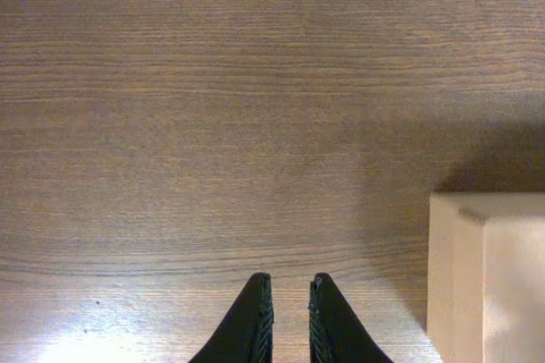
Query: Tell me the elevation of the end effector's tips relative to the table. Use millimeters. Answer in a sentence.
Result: The fingertips are 236 millimeters off the table.
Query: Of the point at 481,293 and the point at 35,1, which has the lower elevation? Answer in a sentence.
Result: The one that's lower is the point at 35,1.
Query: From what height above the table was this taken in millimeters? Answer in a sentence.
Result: The lens's height over the table is 328 millimeters.
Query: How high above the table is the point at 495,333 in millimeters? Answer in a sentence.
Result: Measured up from the table, the point at 495,333 is at 102 millimeters.
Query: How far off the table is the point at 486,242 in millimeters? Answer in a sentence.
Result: The point at 486,242 is 99 millimeters above the table.
